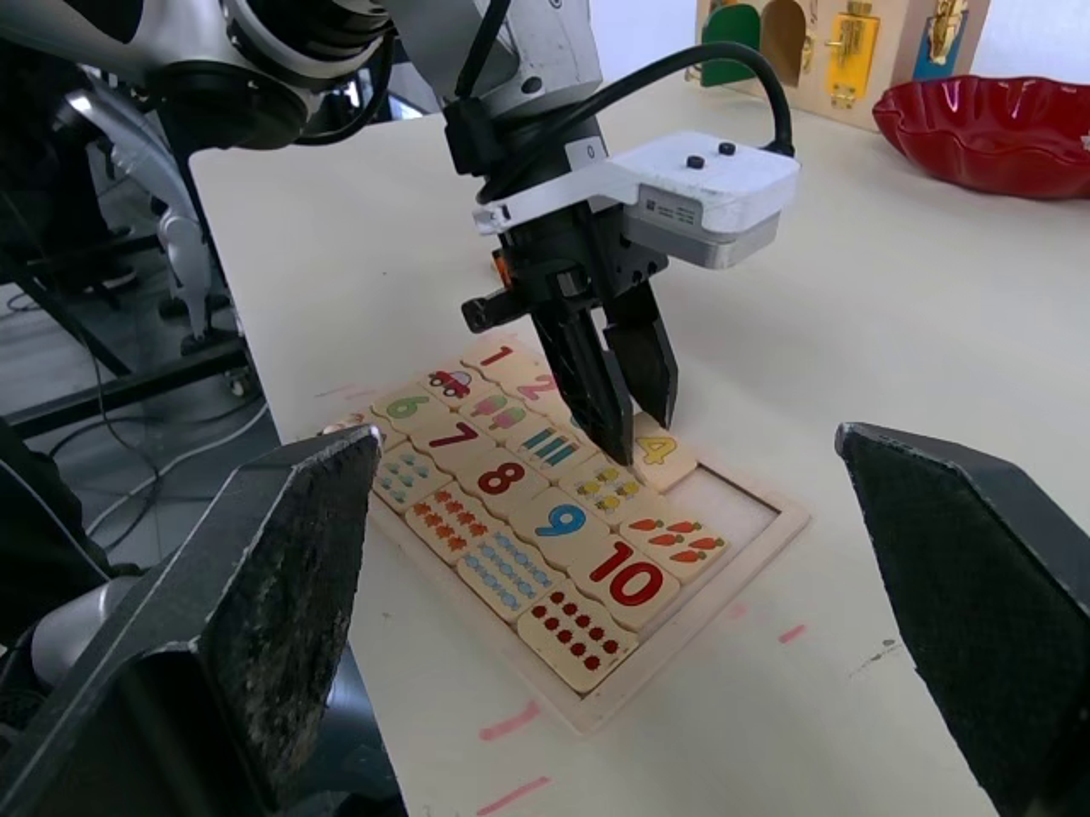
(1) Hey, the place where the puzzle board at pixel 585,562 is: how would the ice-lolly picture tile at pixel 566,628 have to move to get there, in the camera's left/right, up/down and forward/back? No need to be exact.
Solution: 1 cm right, 2 cm up and 2 cm forward
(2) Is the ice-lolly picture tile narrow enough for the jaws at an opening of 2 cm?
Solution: no
